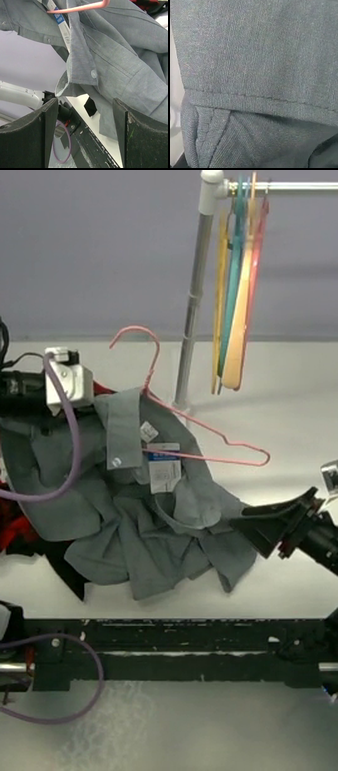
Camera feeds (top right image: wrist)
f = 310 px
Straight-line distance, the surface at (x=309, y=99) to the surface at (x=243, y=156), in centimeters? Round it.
3 centimeters.

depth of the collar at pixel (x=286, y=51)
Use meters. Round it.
0.10 meters.

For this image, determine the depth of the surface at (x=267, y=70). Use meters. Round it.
0.10 meters.

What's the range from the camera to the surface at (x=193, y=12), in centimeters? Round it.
10 centimeters.

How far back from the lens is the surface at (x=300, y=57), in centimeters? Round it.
10 centimeters.

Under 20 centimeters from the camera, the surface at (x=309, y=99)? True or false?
True.

